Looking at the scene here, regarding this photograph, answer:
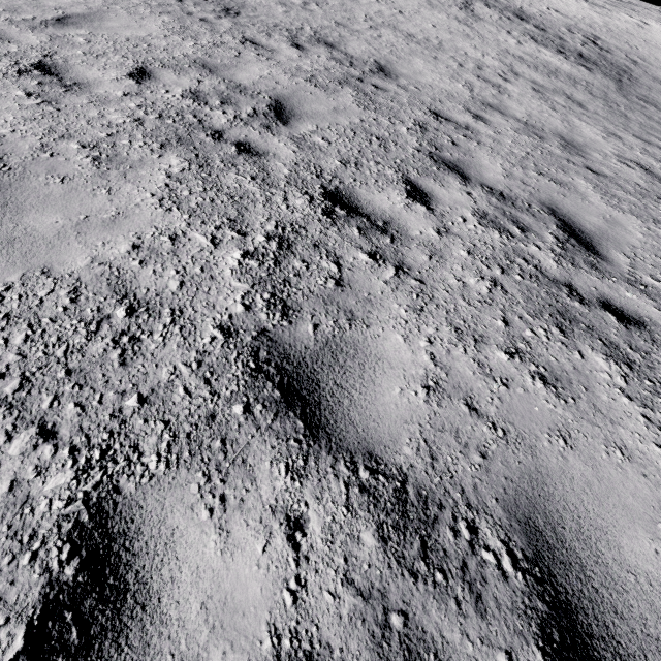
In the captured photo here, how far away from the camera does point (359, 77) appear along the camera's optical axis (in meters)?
6.49

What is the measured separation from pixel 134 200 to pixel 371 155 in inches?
113

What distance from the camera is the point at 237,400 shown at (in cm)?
176

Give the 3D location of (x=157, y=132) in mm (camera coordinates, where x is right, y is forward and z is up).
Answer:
(-1858, 3549, 2124)

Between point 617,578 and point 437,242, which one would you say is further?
point 437,242

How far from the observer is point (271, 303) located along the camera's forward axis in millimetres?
2266

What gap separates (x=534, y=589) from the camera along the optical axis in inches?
57.2

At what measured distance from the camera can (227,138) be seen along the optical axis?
12.4 feet

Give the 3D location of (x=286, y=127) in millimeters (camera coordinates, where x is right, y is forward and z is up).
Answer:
(-570, 4293, 2636)

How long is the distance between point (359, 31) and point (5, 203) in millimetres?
10383

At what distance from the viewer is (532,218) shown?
3.98 metres

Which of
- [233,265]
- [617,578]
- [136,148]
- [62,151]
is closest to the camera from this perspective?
[617,578]

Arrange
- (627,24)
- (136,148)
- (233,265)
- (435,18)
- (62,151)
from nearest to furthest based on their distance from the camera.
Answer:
(233,265) → (62,151) → (136,148) → (435,18) → (627,24)

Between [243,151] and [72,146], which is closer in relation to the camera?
[72,146]

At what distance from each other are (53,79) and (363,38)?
309 inches

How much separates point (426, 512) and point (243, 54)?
25.0 feet

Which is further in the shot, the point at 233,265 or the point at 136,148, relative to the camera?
the point at 136,148

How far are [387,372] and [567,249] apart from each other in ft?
9.76

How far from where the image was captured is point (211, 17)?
23.8ft

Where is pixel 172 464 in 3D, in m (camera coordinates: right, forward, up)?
(-0.72, 1.50, -0.61)

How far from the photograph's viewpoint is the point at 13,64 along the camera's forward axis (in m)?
3.96

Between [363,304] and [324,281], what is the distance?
345mm

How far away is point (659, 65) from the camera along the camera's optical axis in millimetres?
15219
